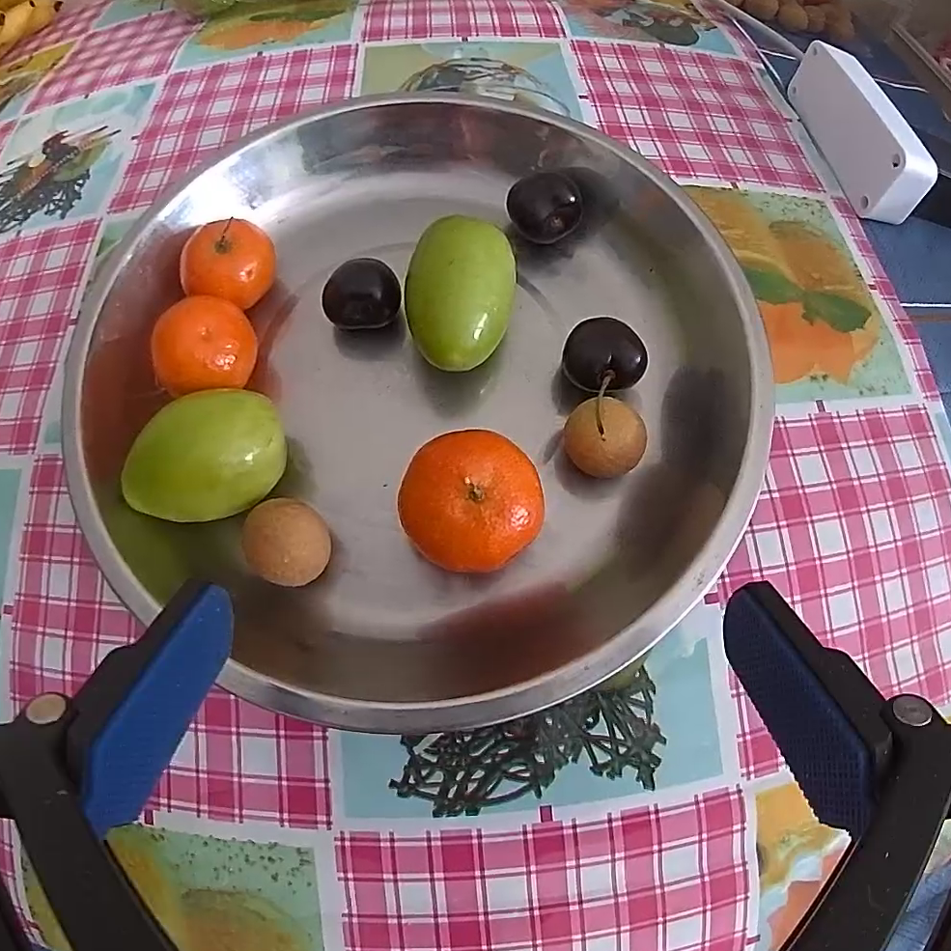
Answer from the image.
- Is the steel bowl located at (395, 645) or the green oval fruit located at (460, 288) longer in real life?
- the steel bowl
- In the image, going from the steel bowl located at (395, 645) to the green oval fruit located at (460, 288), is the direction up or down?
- up
